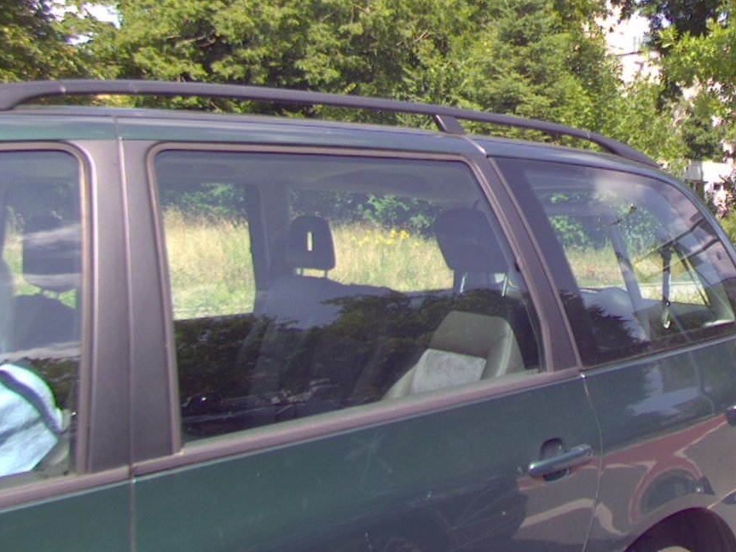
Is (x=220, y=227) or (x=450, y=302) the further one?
(x=450, y=302)

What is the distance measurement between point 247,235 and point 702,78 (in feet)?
26.0

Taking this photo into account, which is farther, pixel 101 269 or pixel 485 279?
pixel 485 279

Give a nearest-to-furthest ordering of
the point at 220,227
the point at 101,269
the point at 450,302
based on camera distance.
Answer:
the point at 220,227 → the point at 101,269 → the point at 450,302

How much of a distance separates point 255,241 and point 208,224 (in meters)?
0.12

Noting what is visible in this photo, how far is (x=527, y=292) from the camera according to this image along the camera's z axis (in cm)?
365

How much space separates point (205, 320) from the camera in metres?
3.19

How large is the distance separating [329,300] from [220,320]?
0.49 meters

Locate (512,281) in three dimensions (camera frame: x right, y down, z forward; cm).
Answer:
(65, 3, 375)

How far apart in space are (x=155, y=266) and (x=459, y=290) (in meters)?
2.22

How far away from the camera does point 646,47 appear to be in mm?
8550

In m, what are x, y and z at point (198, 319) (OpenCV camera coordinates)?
(-0.58, 0.14, 3.12)

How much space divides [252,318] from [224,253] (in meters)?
1.63

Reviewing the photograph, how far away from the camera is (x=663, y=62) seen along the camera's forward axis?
851 centimetres

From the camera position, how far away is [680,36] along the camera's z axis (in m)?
8.07

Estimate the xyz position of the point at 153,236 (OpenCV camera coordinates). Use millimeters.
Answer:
(-401, -75, 1707)

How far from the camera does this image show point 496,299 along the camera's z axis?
379 cm

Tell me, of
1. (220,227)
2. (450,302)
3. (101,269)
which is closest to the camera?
(220,227)

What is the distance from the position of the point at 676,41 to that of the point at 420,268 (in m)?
6.88

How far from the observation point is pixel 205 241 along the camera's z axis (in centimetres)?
177

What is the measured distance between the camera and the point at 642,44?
856cm

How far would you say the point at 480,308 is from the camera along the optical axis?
3729 millimetres
